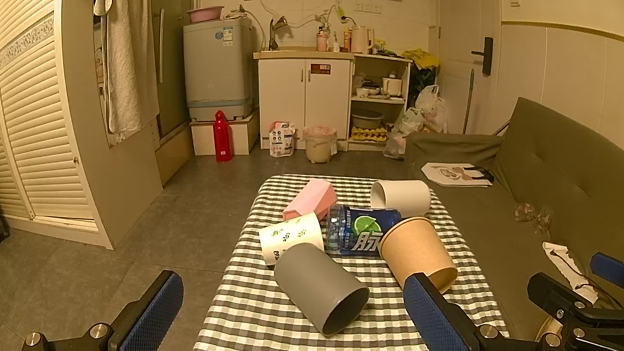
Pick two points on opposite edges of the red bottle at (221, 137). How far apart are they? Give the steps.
Physical span ≈ 38.8 cm
Endpoints: (219, 110), (224, 161)
Span in pixels = √((224 − 219)² + (161 − 110)²) = 51 px
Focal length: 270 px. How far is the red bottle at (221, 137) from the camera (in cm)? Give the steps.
Distance from the camera = focal length × physical span / span in pixels = 270 × 38.8 / 51 = 205.4 cm
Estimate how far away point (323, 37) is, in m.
1.850
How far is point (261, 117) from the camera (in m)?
2.084
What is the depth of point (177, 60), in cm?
171.6
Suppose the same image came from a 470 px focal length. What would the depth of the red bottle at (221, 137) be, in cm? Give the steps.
Distance from the camera = focal length × physical span / span in pixels = 470 × 38.8 / 51 = 357.6 cm
